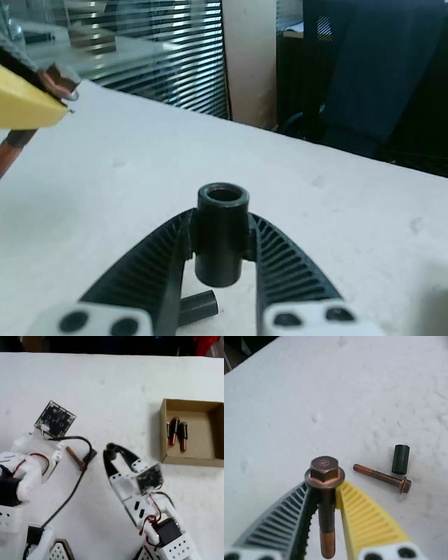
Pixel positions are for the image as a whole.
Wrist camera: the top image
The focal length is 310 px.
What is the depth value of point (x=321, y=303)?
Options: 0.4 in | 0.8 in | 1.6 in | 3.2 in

3.2 in

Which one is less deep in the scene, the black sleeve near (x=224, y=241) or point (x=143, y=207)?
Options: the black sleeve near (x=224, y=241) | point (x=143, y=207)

the black sleeve near (x=224, y=241)

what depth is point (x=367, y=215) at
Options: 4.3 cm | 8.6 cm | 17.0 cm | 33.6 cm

33.6 cm

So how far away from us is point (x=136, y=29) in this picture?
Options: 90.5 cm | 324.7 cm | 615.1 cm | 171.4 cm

90.5 cm

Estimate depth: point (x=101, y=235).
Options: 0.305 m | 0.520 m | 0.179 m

0.305 m

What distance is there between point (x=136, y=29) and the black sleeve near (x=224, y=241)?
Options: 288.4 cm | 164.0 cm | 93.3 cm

93.3 cm

